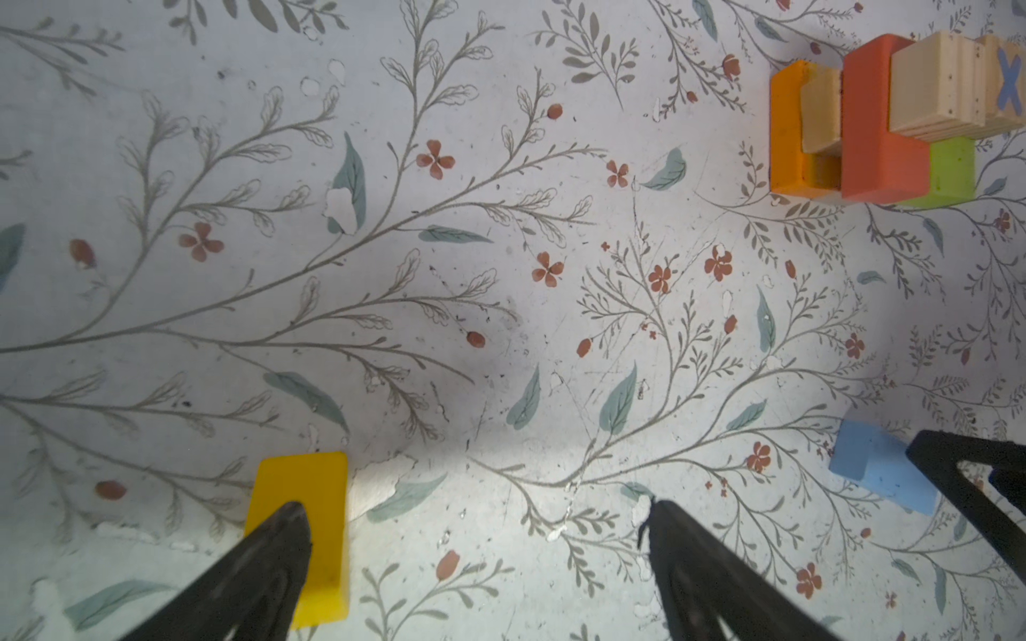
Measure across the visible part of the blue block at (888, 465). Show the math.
Actual span ≈ 3.0 cm
Endpoints: (875, 493), (900, 440)
Apparent span = sqrt((900 - 875)^2 + (493 - 440)^2) = 59 px
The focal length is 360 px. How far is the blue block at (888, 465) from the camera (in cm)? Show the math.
Distance = focal length * actual span / apparent span = 360 * 3.0 / 59 = 18.3 cm
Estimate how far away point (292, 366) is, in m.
0.131
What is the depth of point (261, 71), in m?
0.129
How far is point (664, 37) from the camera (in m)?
0.173
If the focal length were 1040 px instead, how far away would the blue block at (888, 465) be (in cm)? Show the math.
Distance = focal length * actual span / apparent span = 1040 * 3.0 / 59 = 52.9 cm
